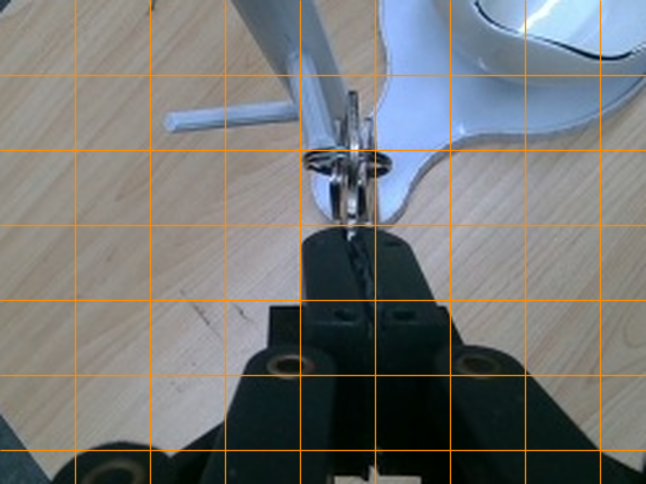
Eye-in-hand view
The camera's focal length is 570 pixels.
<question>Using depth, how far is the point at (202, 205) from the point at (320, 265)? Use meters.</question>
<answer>0.284</answer>
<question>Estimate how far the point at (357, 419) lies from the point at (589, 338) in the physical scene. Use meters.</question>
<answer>0.277</answer>
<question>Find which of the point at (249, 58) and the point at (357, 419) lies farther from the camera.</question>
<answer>point at (249, 58)</answer>
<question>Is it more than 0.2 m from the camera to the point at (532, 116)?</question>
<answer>Yep</answer>
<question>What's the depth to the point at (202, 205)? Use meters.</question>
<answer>0.368</answer>
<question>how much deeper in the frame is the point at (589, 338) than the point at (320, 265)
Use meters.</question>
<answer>0.222</answer>
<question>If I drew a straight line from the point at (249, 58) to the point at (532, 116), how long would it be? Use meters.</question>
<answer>0.182</answer>
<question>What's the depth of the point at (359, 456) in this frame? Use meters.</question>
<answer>0.083</answer>
